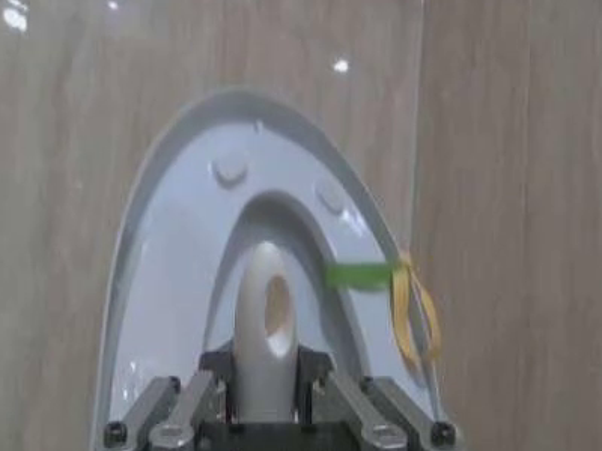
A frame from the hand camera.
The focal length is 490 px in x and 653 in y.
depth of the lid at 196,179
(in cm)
Approx. 52.3 cm.
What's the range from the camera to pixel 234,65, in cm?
Approx. 91.4 cm.
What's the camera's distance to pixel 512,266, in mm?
Approx. 925 mm.
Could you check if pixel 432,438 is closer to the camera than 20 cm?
Yes.
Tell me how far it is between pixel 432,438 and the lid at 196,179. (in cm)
Approx. 42.7 cm.
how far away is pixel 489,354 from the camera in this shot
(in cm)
Approx. 93.9 cm.
